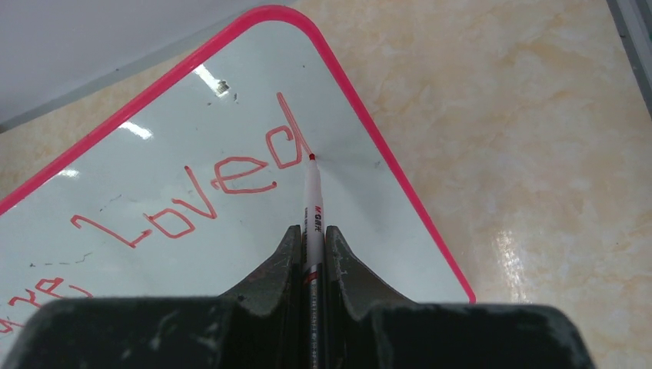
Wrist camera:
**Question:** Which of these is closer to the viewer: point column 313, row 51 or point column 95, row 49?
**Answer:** point column 313, row 51

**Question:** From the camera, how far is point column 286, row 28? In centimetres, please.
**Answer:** 14.2 centimetres

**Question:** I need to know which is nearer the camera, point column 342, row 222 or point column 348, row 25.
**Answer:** point column 342, row 222

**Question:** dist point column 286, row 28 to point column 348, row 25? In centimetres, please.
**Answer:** 27.8 centimetres

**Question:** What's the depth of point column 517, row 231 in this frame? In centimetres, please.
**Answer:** 31.1 centimetres

